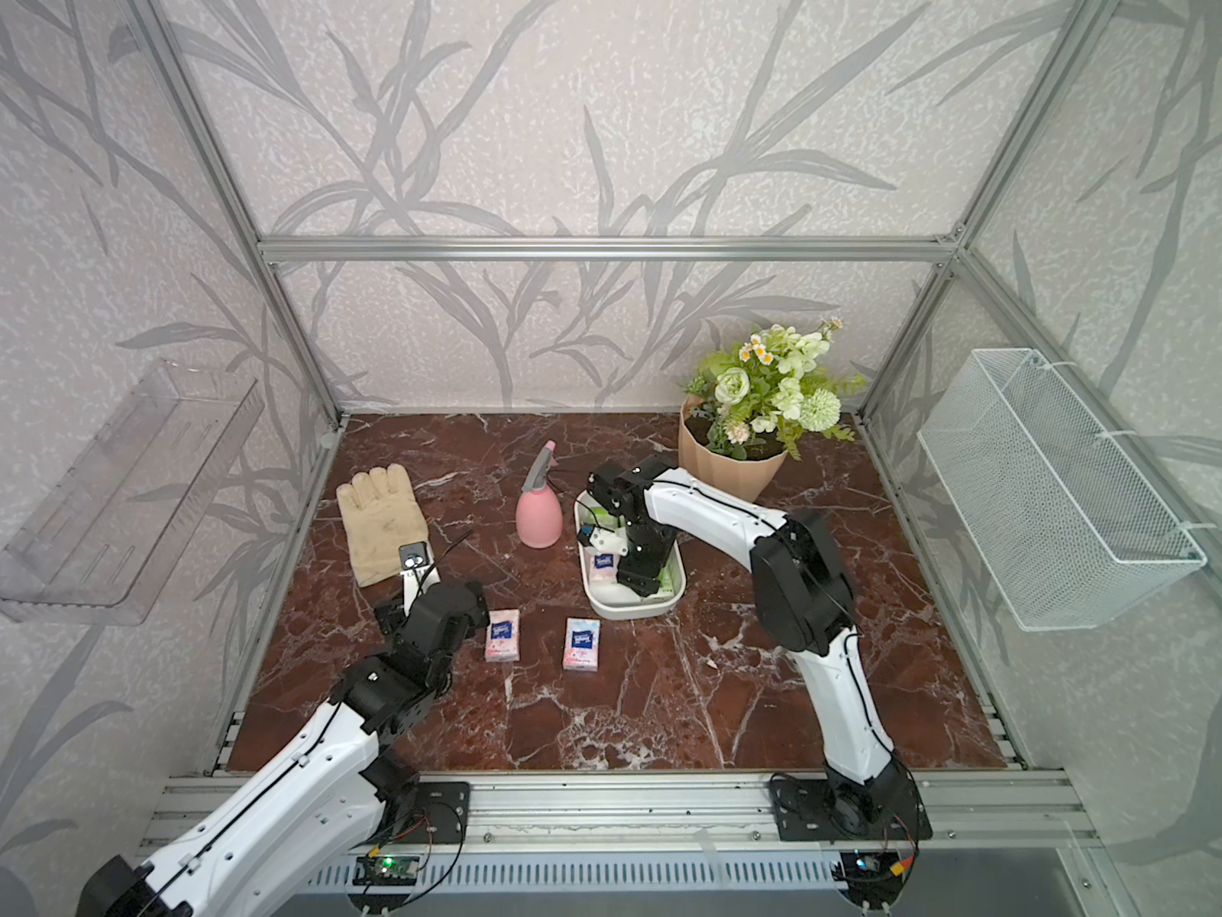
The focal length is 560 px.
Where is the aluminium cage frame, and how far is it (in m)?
(845, 815), 0.665 m
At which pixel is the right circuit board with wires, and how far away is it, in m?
(870, 878), 0.735 m
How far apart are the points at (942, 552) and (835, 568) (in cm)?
61.8
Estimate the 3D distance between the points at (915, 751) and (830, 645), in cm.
38.2
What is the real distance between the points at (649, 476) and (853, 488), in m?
0.591
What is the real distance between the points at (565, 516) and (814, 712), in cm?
50.7
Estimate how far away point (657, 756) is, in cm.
79.8
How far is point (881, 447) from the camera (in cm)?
122.8
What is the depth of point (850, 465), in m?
1.140
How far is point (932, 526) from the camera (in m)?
1.069
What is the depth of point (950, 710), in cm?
83.9
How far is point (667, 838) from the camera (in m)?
0.738
